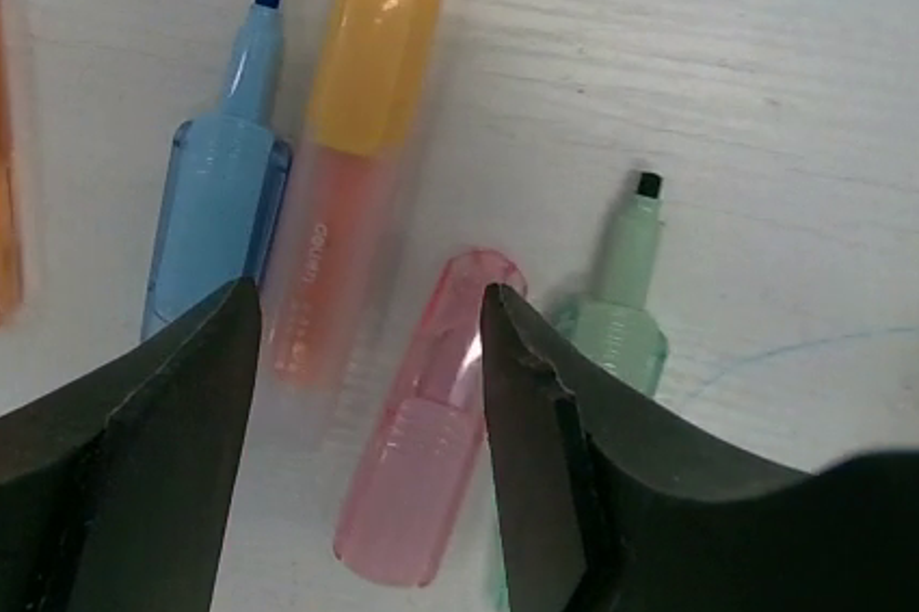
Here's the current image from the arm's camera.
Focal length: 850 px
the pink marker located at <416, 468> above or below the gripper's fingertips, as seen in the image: below
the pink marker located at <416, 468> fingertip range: 0.070 m
